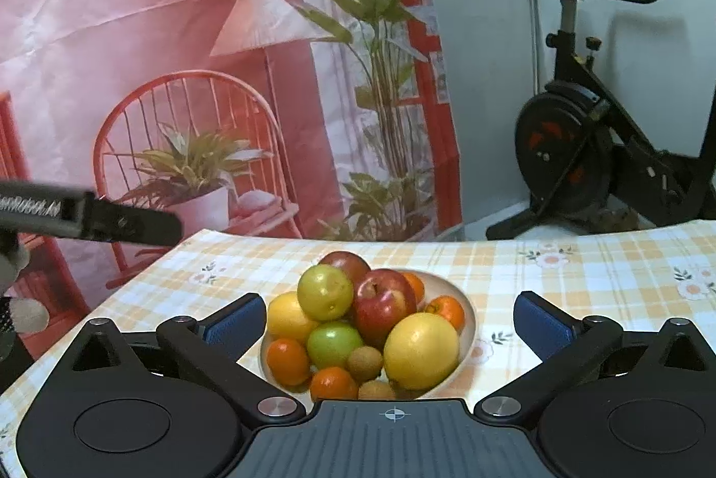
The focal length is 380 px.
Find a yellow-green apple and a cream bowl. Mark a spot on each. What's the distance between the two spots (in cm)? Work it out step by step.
Yellow-green apple: at (324, 292), depth ≈ 29.3 cm
Cream bowl: at (469, 310), depth ≈ 31.8 cm
Gap across the image ≈ 12.3 cm
Depth gap = 31.8 − 29.3 = 2.5 cm
Distance = √(gap across the image² + depth gap²) = √(12.3² + 2.5²) = 12.6 cm
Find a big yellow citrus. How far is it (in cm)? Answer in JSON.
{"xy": [421, 351], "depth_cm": 25.5}
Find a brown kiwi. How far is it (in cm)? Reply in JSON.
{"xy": [365, 360], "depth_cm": 26.4}
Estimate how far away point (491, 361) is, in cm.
28.8
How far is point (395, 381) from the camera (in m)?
0.26
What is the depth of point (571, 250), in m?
0.42
